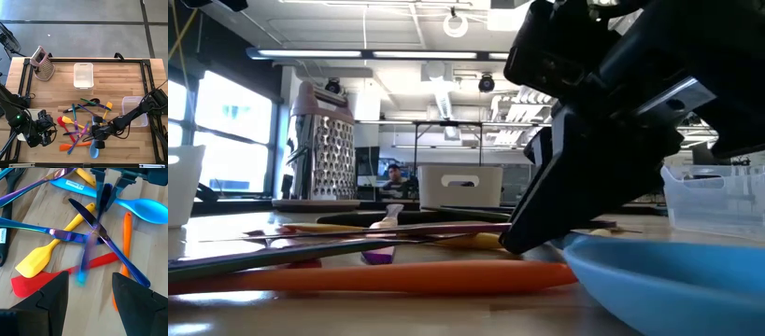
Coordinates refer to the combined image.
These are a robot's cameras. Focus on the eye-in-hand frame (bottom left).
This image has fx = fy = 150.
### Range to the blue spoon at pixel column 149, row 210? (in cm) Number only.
33

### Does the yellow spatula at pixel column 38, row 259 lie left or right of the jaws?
left

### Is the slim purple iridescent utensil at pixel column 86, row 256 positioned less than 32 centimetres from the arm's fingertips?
Yep.

